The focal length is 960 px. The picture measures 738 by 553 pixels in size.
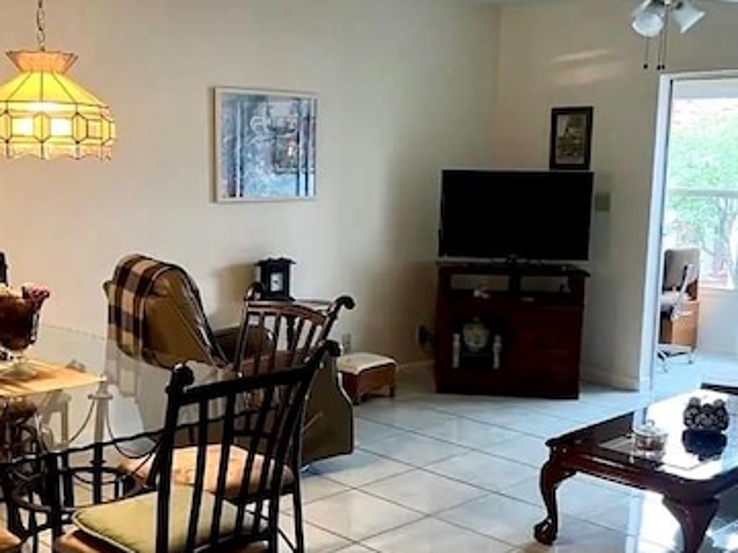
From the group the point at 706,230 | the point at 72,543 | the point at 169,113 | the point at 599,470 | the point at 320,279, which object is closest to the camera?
the point at 72,543

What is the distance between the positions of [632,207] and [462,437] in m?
2.08

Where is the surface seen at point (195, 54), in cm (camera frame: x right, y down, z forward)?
(-90, -116, 500)

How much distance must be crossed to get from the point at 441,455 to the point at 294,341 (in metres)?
1.73

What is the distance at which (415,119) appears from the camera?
634 cm

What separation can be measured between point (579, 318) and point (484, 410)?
863mm

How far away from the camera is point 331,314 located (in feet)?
10.5

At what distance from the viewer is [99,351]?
3622 millimetres

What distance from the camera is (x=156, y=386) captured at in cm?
314

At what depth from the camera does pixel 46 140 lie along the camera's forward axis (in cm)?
281

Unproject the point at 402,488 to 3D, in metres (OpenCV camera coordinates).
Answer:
(0.15, 0.95, 4.30)

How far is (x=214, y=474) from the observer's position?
9.42 ft

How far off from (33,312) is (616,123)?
429 cm

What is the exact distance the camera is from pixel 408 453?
4808 mm

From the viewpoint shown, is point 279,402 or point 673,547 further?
point 673,547

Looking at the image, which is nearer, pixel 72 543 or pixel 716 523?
pixel 72 543

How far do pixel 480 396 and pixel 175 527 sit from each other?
391cm

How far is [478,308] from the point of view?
6112mm

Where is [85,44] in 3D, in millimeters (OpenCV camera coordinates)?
(-1350, -1104, 4537)

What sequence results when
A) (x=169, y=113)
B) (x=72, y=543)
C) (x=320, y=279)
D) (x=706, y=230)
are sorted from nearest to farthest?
(x=72, y=543) < (x=169, y=113) < (x=320, y=279) < (x=706, y=230)

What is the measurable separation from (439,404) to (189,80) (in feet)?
7.87

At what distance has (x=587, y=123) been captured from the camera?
641cm

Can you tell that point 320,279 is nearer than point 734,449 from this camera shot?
No
